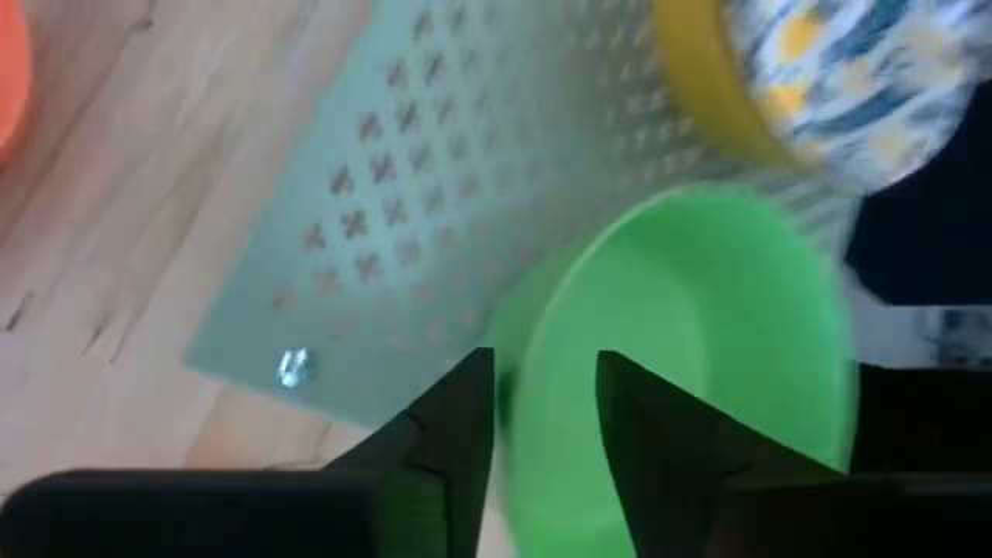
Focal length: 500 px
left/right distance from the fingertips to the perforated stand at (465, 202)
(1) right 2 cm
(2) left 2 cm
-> (2)
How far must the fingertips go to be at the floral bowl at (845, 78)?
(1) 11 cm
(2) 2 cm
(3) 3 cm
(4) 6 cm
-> (1)
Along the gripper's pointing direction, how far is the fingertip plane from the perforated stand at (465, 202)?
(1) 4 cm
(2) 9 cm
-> (1)
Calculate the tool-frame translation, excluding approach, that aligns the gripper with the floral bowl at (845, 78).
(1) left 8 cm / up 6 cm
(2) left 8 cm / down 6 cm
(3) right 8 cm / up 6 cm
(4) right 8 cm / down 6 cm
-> (3)
